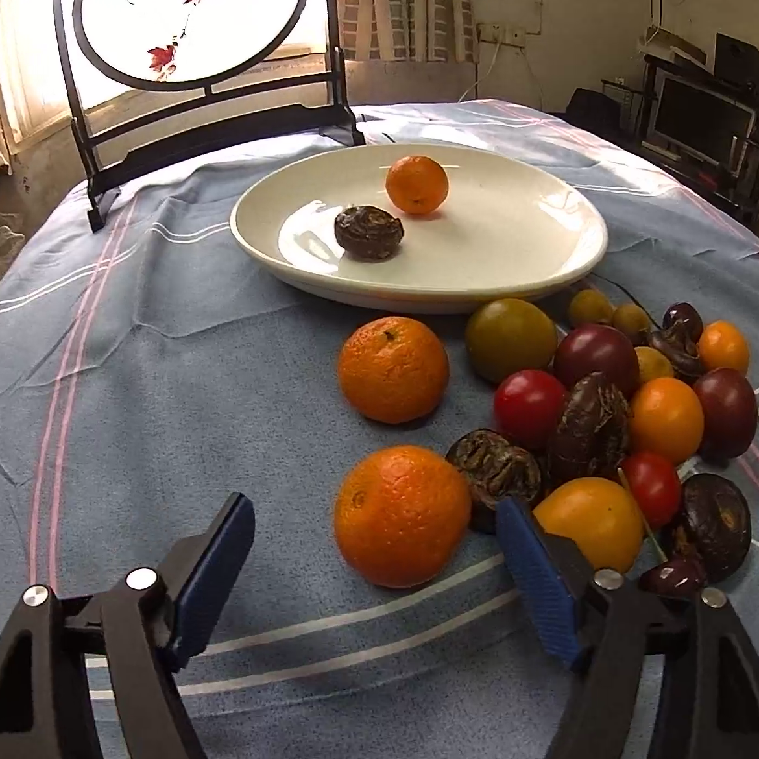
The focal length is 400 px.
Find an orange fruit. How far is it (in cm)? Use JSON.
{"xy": [403, 505], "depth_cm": 10.4}
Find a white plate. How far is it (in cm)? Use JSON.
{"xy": [510, 230], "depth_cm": 26.1}
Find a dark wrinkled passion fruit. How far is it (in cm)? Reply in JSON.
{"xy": [370, 233], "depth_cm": 22.1}
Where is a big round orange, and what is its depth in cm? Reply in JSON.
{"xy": [417, 183], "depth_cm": 25.2}
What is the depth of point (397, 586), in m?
0.108
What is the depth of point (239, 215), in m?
0.236
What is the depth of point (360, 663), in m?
0.101
